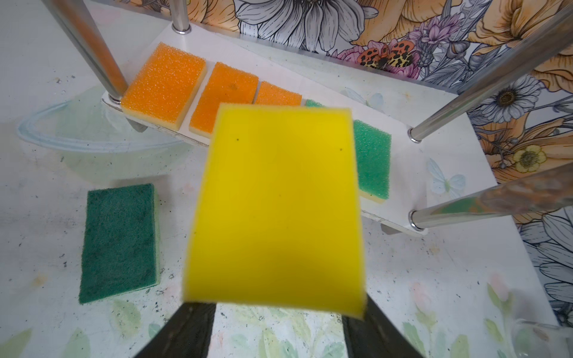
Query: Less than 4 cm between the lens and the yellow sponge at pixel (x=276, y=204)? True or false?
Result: False
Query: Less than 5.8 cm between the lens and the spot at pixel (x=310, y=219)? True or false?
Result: False
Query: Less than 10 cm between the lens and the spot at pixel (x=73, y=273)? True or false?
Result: False
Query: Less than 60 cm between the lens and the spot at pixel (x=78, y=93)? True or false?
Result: True
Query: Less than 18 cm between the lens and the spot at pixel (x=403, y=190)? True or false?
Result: False
